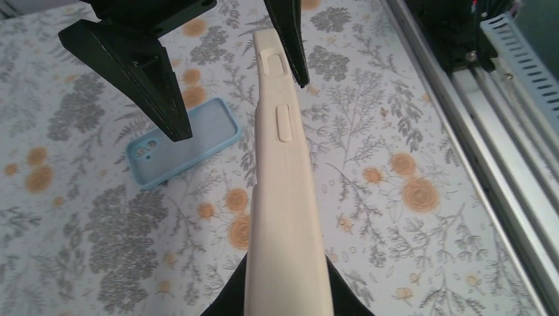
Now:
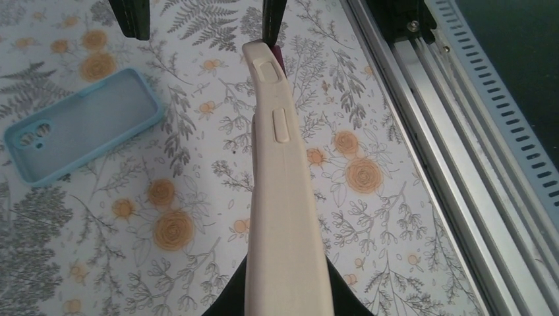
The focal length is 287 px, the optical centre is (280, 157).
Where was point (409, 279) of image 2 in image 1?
[468, 300]
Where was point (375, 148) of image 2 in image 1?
[432, 170]
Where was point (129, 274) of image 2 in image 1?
[208, 265]
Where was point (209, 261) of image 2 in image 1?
hidden
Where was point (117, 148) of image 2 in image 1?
[203, 161]
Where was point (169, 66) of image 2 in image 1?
[247, 96]
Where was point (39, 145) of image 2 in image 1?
[148, 157]
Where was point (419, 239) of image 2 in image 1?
[479, 262]
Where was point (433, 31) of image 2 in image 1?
[493, 60]
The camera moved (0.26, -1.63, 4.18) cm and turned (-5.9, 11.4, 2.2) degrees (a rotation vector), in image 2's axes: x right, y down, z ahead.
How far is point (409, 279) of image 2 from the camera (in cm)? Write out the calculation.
In image 1: (468, 300)
Lens distortion: small
With the camera's turn undone = (468, 300) rotated by (5.9, -11.4, -2.2) degrees = (393, 248)
Shift in y = 248 - 279 = -31 px
Pixels from centre = 248 - 157 = 91 px
Depth = (focal length * move down - pixels from centre * move ahead) / shift = (287 * (-1.63) - 91 * 4.18) / (-31) = (-467.81 - 380.38) / (-31) = -848.19 / (-31) = 27.4 cm
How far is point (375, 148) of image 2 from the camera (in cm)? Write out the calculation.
In image 1: (432, 170)
Lens distortion: small
With the camera's turn undone = (432, 170) rotated by (5.9, -11.4, -2.2) degrees = (365, 136)
Shift in y = 136 - 148 = -12 px
Pixels from centre = 136 - 157 = -21 px
Depth = (focal length * move down - pixels from centre * move ahead) / shift = (287 * (-1.63) - (-21) * 4.18) / (-12) = (-467.81 - (-87.78)) / (-12) = -380.03 / (-12) = 31.7 cm
